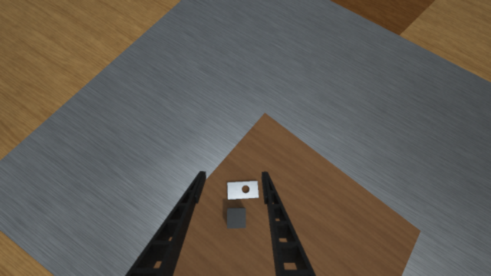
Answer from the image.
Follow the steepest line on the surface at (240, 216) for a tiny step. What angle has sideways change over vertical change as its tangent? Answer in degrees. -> 90
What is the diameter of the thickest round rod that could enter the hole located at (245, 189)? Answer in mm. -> 18
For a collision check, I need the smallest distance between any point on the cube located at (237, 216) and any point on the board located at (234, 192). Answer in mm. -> 17
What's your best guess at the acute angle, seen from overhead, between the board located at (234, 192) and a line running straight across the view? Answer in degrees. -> 3
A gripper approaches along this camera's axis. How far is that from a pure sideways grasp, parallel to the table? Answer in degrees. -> 71
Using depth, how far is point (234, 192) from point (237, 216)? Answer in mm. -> 53
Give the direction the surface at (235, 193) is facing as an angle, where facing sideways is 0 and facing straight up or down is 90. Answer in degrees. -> 90
